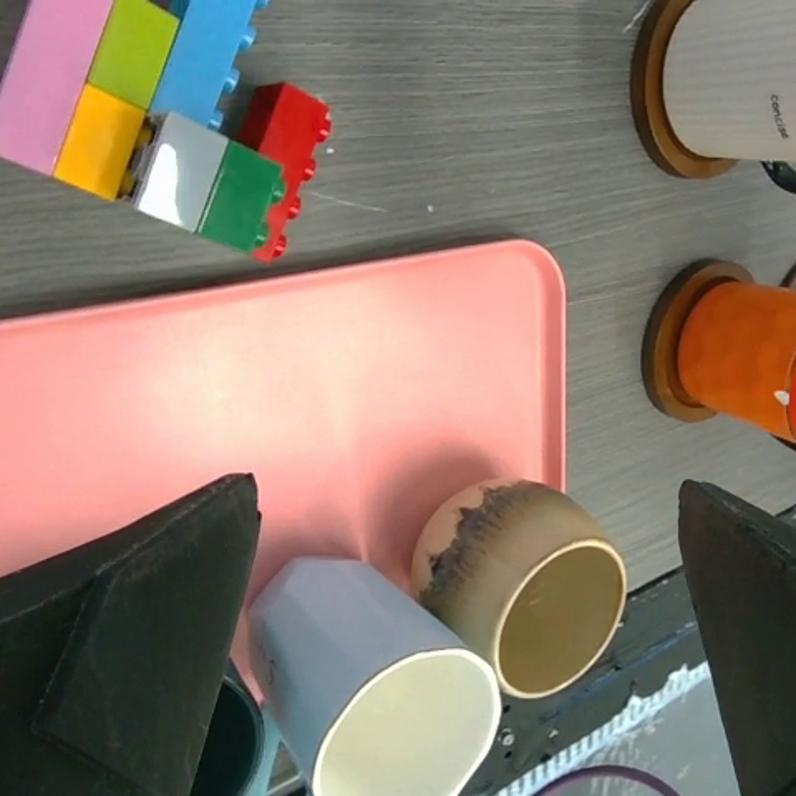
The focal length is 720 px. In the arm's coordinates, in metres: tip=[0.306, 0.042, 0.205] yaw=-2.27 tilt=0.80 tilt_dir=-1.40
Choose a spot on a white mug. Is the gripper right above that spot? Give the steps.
White mug: pixel (786, 70)
Where the gripper would land: (222, 334)
Error right in the picture ~ 0.236 m
Error up in the picture ~ 0.110 m
Picture right, in the arm's axes = (cos(yaw), sin(yaw)) = (cos(-2.27), sin(-2.27)) = (-0.644, -0.765)
Picture up, in the arm's axes = (-sin(yaw), cos(yaw)) = (0.765, -0.644)
Move = error right * picture right + error up * picture up = 0.236 * (-0.644, -0.765) + 0.110 * (0.765, -0.644) = (-0.068, -0.251) m
Target = tip + move = (0.306, 0.042) + (-0.068, -0.251) = (0.238, -0.209) m
Distance to move = sqrt((-0.068)**2 + (-0.251)**2) = 0.260 m
Lined up (within 0.02 m)? 0.260 >= 0.02, so no
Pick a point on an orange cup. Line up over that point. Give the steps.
Orange cup: pixel (763, 340)
Where the gripper would land: (222, 334)
Error right in the picture ~ 0.279 m
Error up in the picture ~ -0.024 m
Picture right, in the arm's axes = (cos(yaw), sin(yaw)) = (cos(-2.27), sin(-2.27)) = (-0.644, -0.765)
Picture up, in the arm's axes = (-sin(yaw), cos(yaw)) = (0.765, -0.644)
Move = error right * picture right + error up * picture up = 0.279 * (-0.644, -0.765) + (-0.024) * (0.765, -0.644) = (-0.198, -0.198) m
Target = tip + move = (0.306, 0.042) + (-0.198, -0.198) = (0.108, -0.156) m
Distance to move = sqrt((-0.198)**2 + (-0.198)**2) = 0.280 m
Already lined up (within 0.02 m)? 0.280 >= 0.02, so no
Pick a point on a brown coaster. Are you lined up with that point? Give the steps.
Brown coaster: pixel (680, 161)
Where the gripper would land: (222, 334)
Error right in the picture ~ 0.263 m
Error up in the picture ~ 0.073 m
Picture right, in the arm's axes = (cos(yaw), sin(yaw)) = (cos(-2.27), sin(-2.27)) = (-0.644, -0.765)
Picture up, in the arm's axes = (-sin(yaw), cos(yaw)) = (0.765, -0.644)
Move = error right * picture right + error up * picture up = 0.263 * (-0.644, -0.765) + 0.073 * (0.765, -0.644) = (-0.114, -0.248) m
Target = tip + move = (0.306, 0.042) + (-0.114, -0.248) = (0.192, -0.206) m
Distance to move = sqrt((-0.114)**2 + (-0.248)**2) = 0.273 m
Lined up (within 0.02 m)? 0.273 >= 0.02, so no
